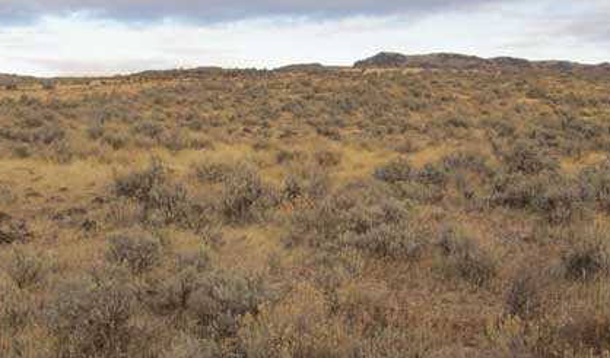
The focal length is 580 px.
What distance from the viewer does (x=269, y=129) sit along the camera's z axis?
802 inches

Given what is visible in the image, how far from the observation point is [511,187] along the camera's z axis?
409 inches

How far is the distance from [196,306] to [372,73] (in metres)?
45.9

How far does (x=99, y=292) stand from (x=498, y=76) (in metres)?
45.2

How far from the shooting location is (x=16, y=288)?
18.9 feet

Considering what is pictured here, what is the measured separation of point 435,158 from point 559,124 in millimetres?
8179

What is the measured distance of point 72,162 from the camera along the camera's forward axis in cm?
1379

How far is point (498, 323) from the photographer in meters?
5.14

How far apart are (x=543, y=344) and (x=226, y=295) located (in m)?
2.72

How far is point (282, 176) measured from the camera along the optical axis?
511 inches

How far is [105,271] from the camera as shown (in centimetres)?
598

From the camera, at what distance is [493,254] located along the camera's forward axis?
6.79 m

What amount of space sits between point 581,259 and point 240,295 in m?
3.94

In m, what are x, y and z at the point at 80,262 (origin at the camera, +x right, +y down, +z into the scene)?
(-2.74, 1.02, 6.94)

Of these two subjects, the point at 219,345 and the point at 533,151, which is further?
the point at 533,151

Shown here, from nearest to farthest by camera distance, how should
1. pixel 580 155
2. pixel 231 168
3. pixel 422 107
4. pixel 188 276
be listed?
1. pixel 188 276
2. pixel 231 168
3. pixel 580 155
4. pixel 422 107

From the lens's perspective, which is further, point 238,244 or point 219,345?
point 238,244

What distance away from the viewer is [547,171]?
12.3 meters

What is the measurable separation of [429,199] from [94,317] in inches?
285

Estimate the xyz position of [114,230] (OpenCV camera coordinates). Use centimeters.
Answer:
(-282, 76, 842)

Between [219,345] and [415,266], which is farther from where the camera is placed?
[415,266]

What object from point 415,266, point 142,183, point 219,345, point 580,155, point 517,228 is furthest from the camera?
point 580,155

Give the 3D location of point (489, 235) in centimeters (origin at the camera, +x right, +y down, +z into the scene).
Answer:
(263, 82, 830)
